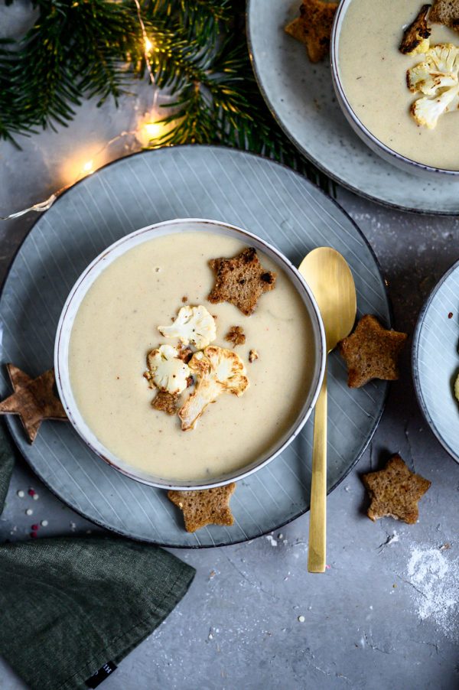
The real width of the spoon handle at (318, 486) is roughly 9 mm.
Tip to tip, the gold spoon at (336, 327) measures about 199 mm.
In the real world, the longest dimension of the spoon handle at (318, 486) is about 125 mm.
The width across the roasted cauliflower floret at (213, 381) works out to 33 mm.
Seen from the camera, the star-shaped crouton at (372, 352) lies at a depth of 586 mm.
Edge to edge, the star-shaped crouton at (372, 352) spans 40 mm.
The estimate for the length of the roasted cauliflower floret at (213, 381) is 53 mm.
